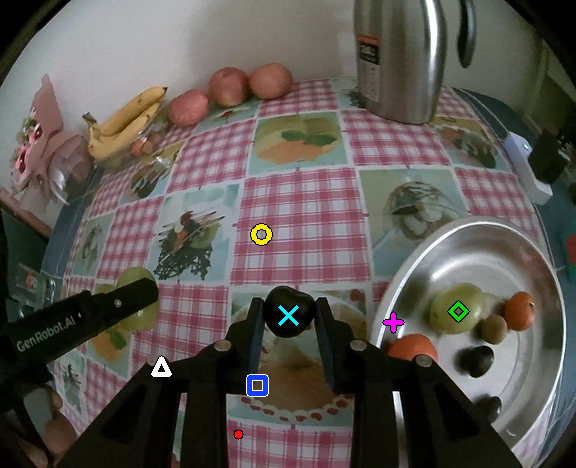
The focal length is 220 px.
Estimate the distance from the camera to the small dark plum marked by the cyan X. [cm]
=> 11.1 cm
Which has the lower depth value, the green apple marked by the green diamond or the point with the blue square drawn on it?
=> the green apple marked by the green diamond
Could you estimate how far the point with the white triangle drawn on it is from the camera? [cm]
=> 6.3 cm
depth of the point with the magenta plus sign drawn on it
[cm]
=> 13.8 cm
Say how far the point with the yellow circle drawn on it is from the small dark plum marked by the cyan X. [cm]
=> 11.3 cm
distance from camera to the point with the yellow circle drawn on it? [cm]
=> 21.0 cm
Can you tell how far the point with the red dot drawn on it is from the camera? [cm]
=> 13.7 cm
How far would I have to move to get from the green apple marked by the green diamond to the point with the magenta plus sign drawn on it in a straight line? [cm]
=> 5.1 cm
